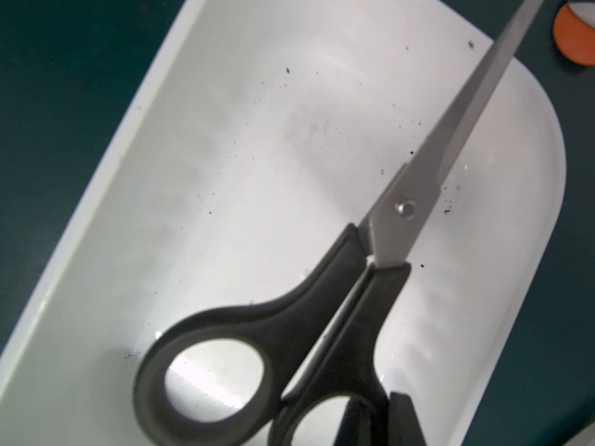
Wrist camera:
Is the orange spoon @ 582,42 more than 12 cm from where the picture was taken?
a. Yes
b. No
a.
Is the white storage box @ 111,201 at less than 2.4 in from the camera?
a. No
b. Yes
a.
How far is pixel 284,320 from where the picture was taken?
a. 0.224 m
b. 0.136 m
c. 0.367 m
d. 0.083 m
d.
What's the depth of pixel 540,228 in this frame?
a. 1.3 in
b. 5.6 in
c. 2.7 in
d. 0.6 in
b.
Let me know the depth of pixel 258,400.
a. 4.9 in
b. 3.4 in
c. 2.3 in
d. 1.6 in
b.
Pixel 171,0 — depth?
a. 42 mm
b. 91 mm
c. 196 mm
c.
